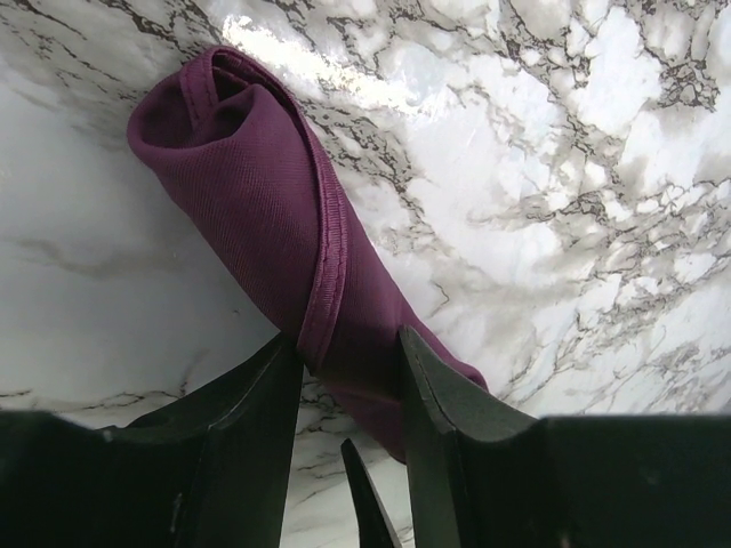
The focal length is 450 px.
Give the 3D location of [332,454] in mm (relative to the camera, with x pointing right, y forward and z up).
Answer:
(-16, 201, -79)

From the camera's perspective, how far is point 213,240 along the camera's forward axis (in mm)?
112

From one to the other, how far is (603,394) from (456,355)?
0.691 ft

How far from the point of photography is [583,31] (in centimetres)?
16.4

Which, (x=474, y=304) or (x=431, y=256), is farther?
(x=474, y=304)

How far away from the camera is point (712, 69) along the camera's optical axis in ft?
0.73

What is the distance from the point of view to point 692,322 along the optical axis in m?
0.40

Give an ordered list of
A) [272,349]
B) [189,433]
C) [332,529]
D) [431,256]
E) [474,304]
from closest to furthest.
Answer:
[189,433] → [272,349] → [431,256] → [474,304] → [332,529]

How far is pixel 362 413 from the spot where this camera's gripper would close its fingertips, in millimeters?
44

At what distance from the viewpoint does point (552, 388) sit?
29.6cm

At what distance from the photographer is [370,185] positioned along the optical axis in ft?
0.48

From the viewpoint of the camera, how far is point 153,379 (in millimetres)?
135

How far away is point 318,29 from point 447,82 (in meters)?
0.05

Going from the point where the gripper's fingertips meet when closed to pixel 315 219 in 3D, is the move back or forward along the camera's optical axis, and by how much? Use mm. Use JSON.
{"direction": "back", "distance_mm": 33}

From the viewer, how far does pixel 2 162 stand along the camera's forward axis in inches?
3.65

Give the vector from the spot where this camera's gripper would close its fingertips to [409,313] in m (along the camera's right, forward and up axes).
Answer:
(0.022, 0.021, 0.006)

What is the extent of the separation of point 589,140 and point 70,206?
0.644ft

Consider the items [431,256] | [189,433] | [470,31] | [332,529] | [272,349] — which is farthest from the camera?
[332,529]

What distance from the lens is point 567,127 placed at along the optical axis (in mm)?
184

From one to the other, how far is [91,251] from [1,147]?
2.8 cm

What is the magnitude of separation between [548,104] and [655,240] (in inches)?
6.25

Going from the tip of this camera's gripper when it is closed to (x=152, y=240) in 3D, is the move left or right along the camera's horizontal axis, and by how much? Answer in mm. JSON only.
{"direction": "left", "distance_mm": 50}

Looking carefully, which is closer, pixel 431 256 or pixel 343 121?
pixel 343 121

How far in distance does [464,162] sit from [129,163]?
0.358ft

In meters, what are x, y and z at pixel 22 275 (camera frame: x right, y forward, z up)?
(-0.081, 0.104, 0.001)

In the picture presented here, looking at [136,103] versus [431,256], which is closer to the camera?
[136,103]

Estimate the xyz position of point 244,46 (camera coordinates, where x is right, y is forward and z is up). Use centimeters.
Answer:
(-3.0, 10.7, 5.6)
